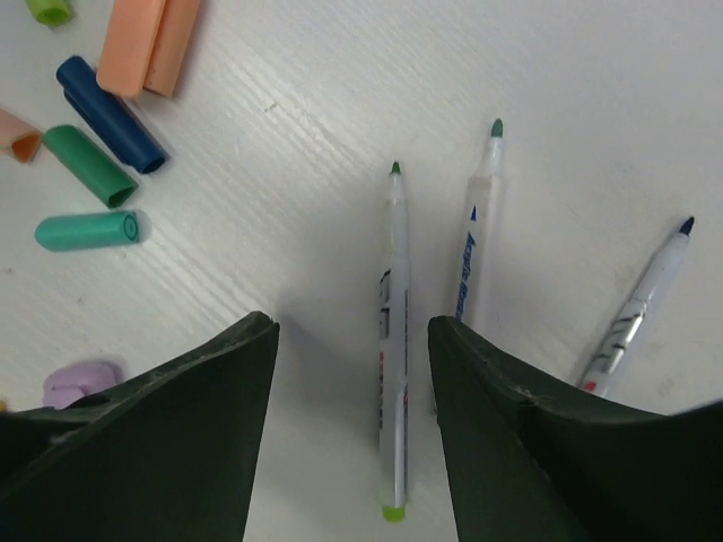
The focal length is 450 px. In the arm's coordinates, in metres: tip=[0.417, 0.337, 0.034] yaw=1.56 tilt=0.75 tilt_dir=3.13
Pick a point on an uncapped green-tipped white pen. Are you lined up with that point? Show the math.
Uncapped green-tipped white pen: at (392, 339)
Going straight down, the gripper lands at: (351, 313)
Error right in the image ≈ 0.015 m
Error up in the image ≈ -0.010 m
Image right, in the arm's axes = (cos(yaw), sin(yaw)) = (cos(1.56), sin(1.56)) = (0.011, 1.000)
Image up, in the arm's axes = (-sin(yaw), cos(yaw)) = (-1.000, 0.011)
Move = error right * image right + error up * image up = 0.015 * (0.011, 1.000) + (-0.010) * (-1.000, 0.011) = (0.010, 0.015) m
Goal = tip + move = (0.417, 0.337) + (0.010, 0.015) = (0.427, 0.352) m
Length of the move = sqrt(0.010^2 + 0.015^2) = 0.018 m
Lined up (within 0.02 m)? 0.018 < 0.02, so yes
